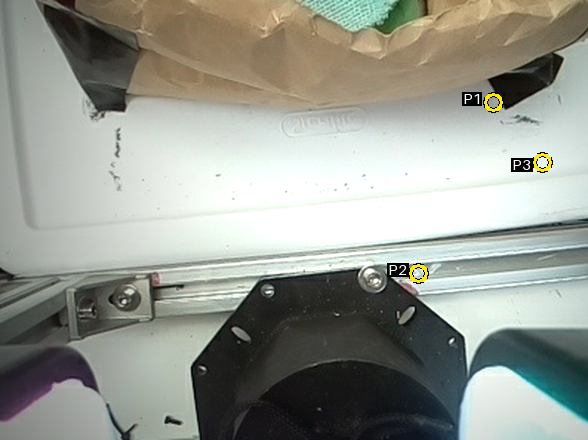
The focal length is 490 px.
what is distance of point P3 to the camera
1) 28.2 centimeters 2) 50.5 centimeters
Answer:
1) 28.2 centimeters
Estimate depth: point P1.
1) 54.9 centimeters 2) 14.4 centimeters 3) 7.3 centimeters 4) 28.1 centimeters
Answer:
4) 28.1 centimeters
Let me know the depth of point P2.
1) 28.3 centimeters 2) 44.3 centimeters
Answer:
1) 28.3 centimeters
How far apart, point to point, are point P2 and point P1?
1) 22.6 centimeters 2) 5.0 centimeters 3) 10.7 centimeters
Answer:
3) 10.7 centimeters
